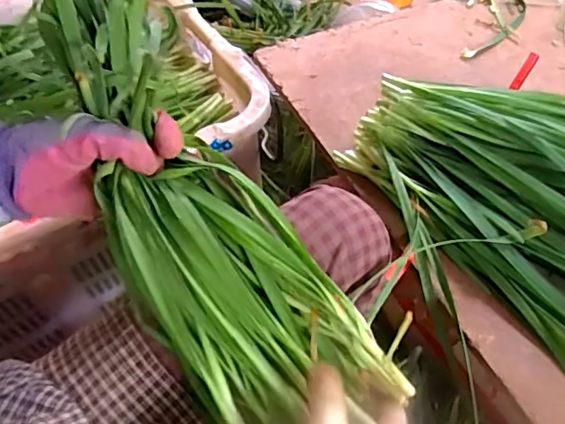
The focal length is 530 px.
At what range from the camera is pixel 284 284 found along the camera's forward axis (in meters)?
0.381

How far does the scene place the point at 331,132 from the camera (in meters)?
0.616

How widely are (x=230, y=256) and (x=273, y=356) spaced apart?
0.076m

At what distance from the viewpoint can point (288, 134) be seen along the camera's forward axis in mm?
998

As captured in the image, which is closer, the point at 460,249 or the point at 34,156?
the point at 34,156

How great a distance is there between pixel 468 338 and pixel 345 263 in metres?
0.127

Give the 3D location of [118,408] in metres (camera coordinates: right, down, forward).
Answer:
(-0.114, 0.140, 0.392)

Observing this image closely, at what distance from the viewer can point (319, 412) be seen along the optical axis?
0.326 metres

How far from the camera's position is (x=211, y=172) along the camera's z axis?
0.396m

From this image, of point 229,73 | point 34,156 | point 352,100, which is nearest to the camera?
point 34,156

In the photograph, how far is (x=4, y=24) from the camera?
2.890 ft

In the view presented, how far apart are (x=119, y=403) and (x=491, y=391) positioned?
408mm

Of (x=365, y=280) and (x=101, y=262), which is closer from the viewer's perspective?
(x=365, y=280)

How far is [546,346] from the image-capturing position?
426mm

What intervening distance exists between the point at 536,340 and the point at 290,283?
0.742ft

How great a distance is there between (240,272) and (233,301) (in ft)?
0.067

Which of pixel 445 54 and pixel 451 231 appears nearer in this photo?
pixel 451 231

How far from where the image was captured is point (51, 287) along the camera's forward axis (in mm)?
687

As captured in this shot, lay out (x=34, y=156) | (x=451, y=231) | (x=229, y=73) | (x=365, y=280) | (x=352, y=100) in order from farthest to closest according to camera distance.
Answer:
(x=229, y=73), (x=352, y=100), (x=451, y=231), (x=365, y=280), (x=34, y=156)

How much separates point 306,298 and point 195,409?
12.0 cm

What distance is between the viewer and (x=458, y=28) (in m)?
0.740

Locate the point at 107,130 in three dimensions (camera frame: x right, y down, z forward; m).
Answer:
(-0.121, -0.057, 0.387)

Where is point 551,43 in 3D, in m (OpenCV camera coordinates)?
(0.388, -0.242, 0.714)
